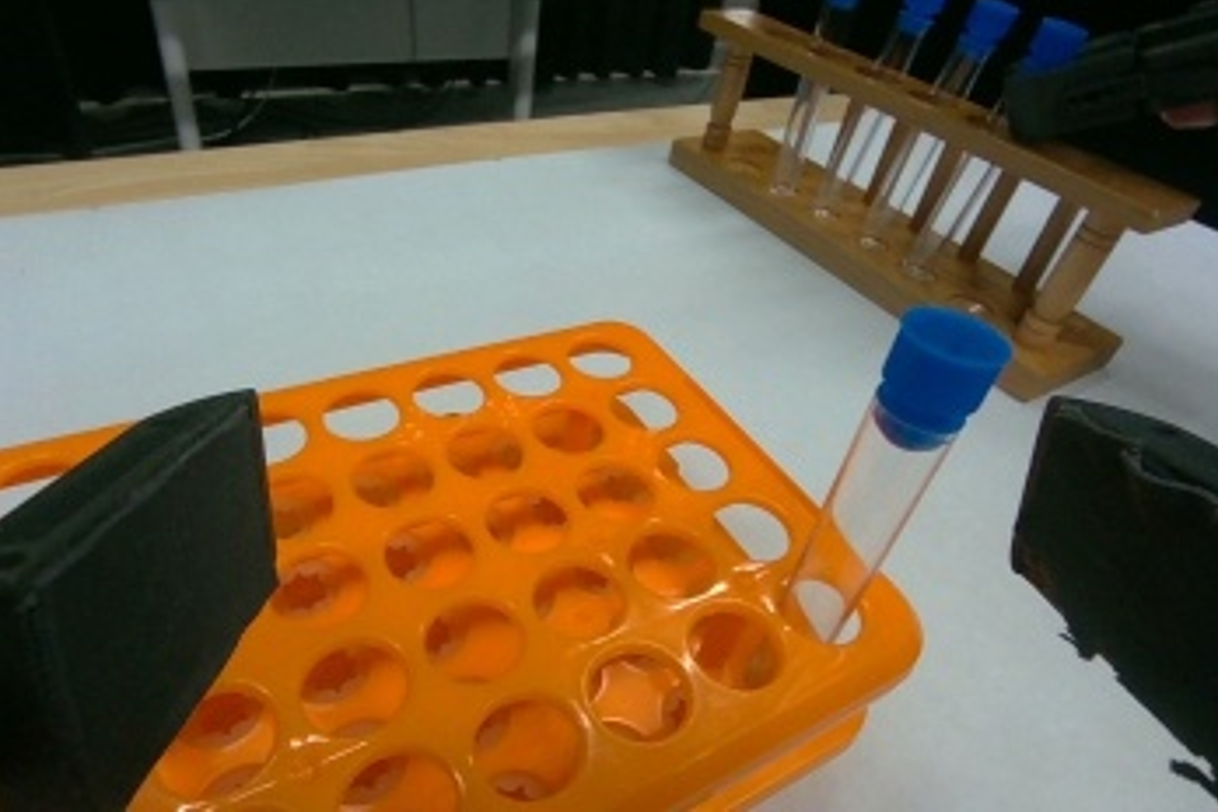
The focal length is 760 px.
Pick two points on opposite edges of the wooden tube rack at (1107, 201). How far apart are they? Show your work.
Actual span ≈ 8.7 cm
Edge pixels: (870, 296), (952, 103)
Span in pixels = √((952 - 870)² + (296 - 103)²) = 210 px
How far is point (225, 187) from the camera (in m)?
0.40
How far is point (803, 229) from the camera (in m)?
0.38
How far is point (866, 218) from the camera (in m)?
0.38
